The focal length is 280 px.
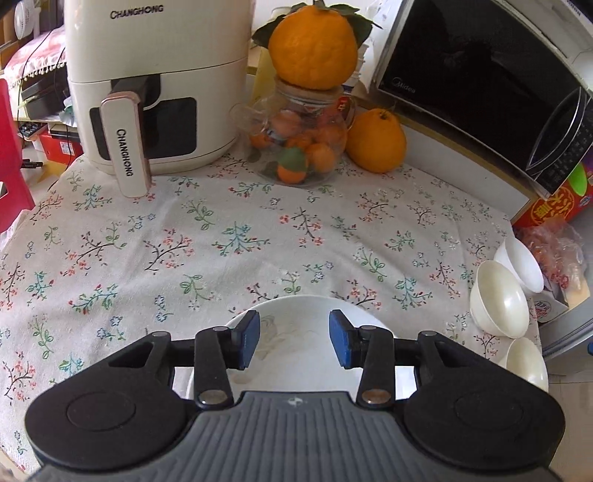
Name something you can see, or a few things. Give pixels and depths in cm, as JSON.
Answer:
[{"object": "white plate", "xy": [296, 326], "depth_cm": 21.3}, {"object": "large orange", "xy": [313, 48], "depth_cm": 20.9}, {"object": "cream air fryer", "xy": [155, 85], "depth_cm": 21.1}, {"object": "black microwave", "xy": [481, 85], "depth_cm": 29.9}, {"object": "flowered tablecloth", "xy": [222, 237], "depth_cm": 28.1}]

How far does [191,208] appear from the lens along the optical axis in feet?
0.946

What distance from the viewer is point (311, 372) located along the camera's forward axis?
20.2cm

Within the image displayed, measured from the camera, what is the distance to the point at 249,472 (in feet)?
0.125

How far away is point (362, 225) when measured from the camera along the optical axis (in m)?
0.343

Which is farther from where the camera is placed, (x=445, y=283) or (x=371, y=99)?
(x=371, y=99)

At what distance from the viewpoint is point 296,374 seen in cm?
19.9

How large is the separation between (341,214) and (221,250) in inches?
6.10

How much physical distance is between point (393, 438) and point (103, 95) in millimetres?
334

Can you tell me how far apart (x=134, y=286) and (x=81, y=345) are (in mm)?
80

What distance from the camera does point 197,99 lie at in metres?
0.246

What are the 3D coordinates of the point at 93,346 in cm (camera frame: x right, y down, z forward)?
(-17.7, 8.3, 18.7)

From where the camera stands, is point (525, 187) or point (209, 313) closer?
point (209, 313)

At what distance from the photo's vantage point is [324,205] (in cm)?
33.7

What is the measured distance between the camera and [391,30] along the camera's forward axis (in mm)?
287

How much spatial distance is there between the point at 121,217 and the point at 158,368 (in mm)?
259

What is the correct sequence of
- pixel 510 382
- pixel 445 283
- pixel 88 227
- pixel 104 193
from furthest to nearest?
pixel 445 283 → pixel 104 193 → pixel 88 227 → pixel 510 382

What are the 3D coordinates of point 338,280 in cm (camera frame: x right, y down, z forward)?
(4.6, 2.9, 28.4)
